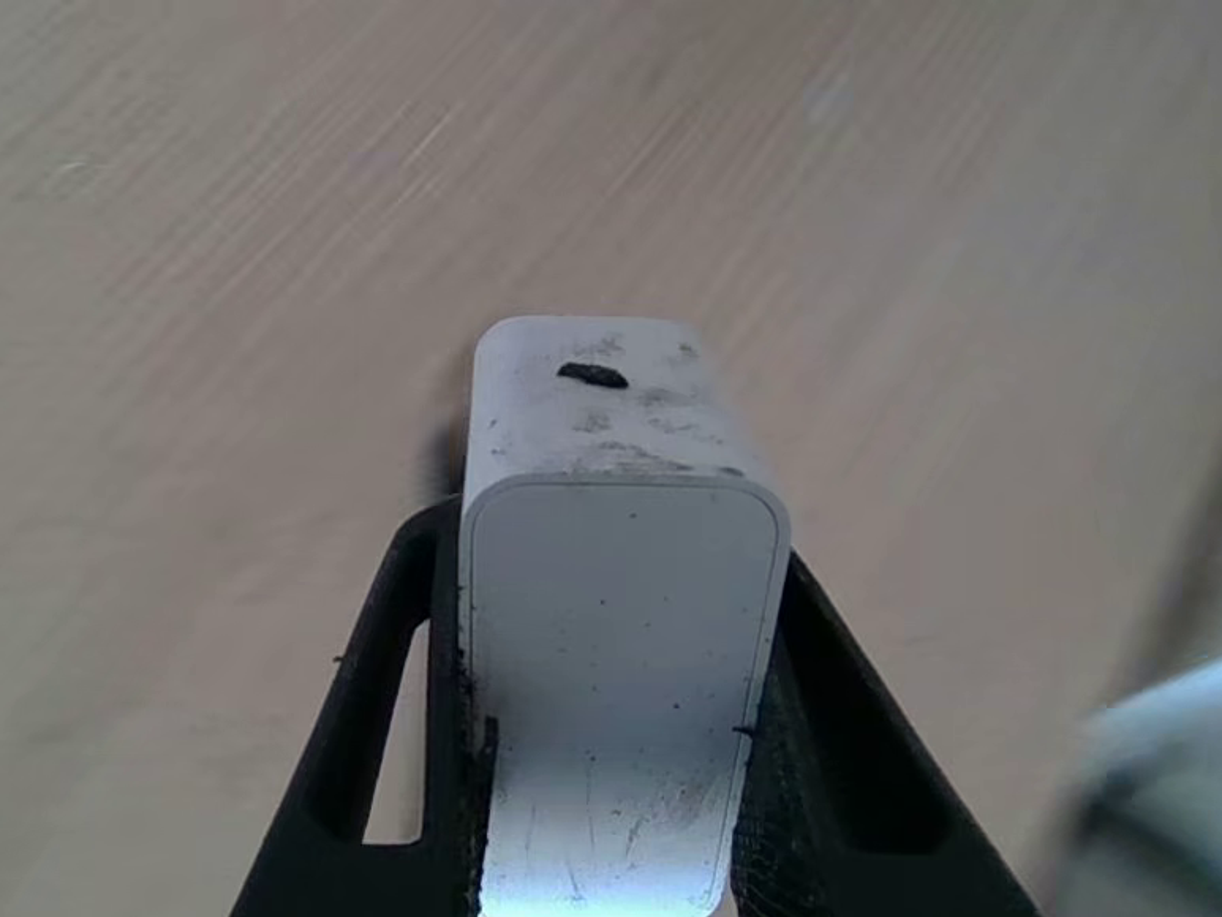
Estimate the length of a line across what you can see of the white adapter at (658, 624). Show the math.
Real size ≈ 3.0 cm
Edge pixels: (460, 624), (775, 624)
Size in pixels = 775 − 460 = 315 px
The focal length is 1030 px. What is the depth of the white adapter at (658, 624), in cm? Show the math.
Distance from the camera = focal length × real size ÷ size in pixels = 1030 × 3.0 ÷ 315 = 9.8 cm
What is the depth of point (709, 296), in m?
0.316
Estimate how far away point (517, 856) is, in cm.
11.3
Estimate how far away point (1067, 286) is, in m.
0.341
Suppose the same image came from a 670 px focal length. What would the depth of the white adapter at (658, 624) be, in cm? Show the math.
Distance from the camera = focal length × real size ÷ size in pixels = 670 × 3.0 ÷ 315 = 6.4 cm
